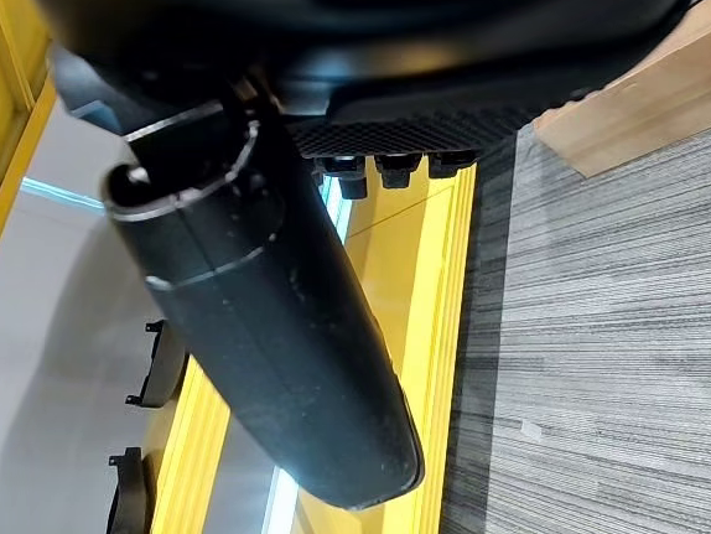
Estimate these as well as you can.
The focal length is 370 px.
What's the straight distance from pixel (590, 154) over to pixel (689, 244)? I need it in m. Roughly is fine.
0.23 m or so.
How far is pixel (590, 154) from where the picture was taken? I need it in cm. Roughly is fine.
It's 70 cm away.
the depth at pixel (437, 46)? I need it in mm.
I'd estimate 51 mm.
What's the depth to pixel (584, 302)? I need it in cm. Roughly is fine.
69 cm or so.
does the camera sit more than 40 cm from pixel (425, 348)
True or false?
true
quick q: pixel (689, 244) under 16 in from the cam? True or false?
false
